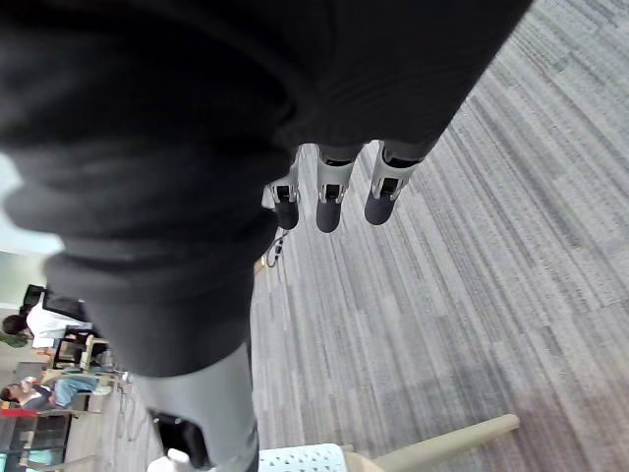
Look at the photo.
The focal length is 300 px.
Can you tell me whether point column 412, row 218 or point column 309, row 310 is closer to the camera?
Point column 412, row 218

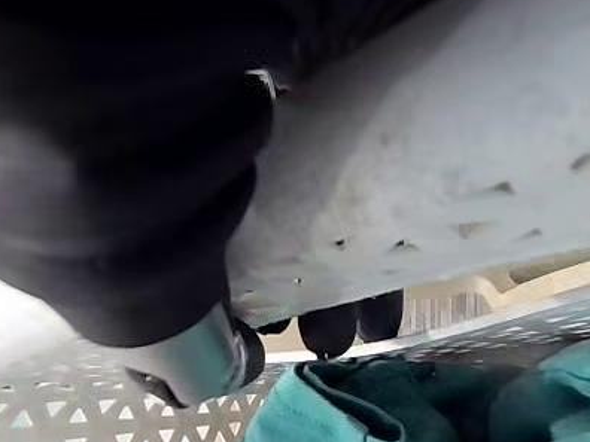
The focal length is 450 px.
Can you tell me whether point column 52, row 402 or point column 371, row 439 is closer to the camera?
Point column 371, row 439

